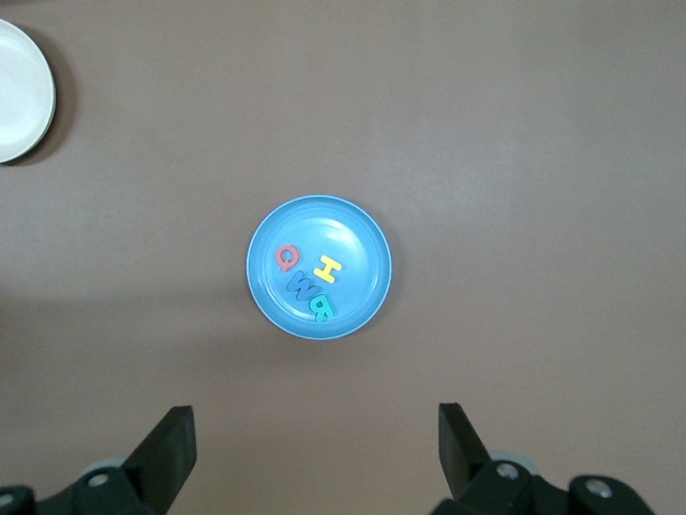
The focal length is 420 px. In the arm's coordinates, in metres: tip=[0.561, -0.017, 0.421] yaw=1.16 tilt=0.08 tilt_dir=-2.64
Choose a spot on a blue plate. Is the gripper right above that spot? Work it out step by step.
Blue plate: at (319, 267)
Going straight down, the gripper lands at: (354, 282)
Gap right in the picture ≈ -0.049 m
Gap up in the picture ≈ 0.021 m
Picture right, in the arm's axes = (cos(yaw), sin(yaw)) = (cos(1.16), sin(1.16)) = (0.399, 0.917)
Picture up, in the arm's axes = (-sin(yaw), cos(yaw)) = (-0.917, 0.399)
Move = gap right * picture right + gap up * picture up = -0.049 * (0.399, 0.917) + 0.021 * (-0.917, 0.399) = (-0.039, -0.037) m
Goal = tip + move = (0.561, -0.017) + (-0.039, -0.037) = (0.522, -0.054) m
Length of the move = sqrt((-0.039)^2 + (-0.037)^2) = 0.054 m
Lined up (within 0.02 m)? 0.054 >= 0.02, so no
